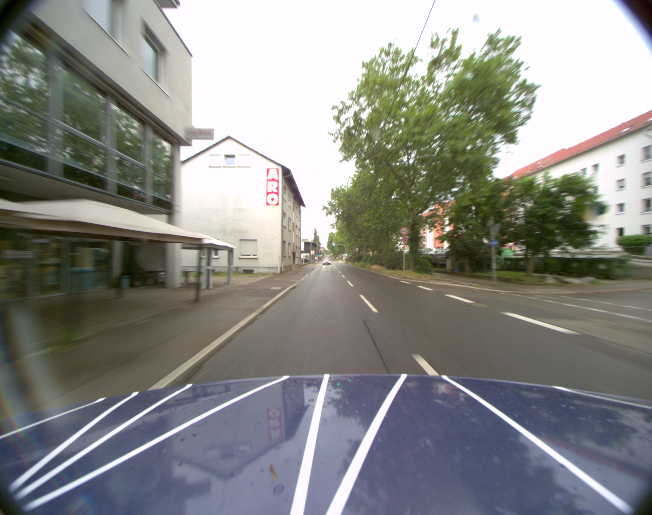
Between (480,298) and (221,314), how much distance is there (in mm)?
9383

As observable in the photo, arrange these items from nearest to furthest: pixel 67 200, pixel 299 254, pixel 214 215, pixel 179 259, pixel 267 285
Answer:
pixel 67 200 < pixel 179 259 < pixel 267 285 < pixel 214 215 < pixel 299 254

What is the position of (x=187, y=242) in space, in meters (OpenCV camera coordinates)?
(-4.04, -0.52, 6.61)

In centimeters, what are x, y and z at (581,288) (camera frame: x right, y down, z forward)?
(1349, 149, 1213)

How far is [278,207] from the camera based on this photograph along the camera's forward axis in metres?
21.9

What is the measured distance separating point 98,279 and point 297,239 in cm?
2431

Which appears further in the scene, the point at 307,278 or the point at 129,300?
the point at 307,278

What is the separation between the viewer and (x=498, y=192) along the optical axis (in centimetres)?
1436

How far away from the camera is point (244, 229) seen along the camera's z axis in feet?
71.9

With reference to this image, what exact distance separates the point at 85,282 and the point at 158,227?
5553 millimetres

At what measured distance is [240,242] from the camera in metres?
22.0

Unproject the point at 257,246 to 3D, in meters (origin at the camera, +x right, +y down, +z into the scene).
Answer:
(-6.65, -1.28, 21.99)

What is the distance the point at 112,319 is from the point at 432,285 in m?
13.5

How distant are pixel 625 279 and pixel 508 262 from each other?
7.69 m

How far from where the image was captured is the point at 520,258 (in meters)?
19.8

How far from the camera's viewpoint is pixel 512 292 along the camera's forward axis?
1139 centimetres

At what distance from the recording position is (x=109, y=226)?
470cm

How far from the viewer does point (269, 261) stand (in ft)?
72.1

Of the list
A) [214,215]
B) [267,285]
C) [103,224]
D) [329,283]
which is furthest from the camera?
[214,215]

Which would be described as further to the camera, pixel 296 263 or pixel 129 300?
pixel 296 263

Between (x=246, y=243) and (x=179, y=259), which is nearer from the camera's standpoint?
(x=179, y=259)

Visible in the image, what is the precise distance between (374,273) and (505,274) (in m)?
10.6

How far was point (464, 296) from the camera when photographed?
31.5ft
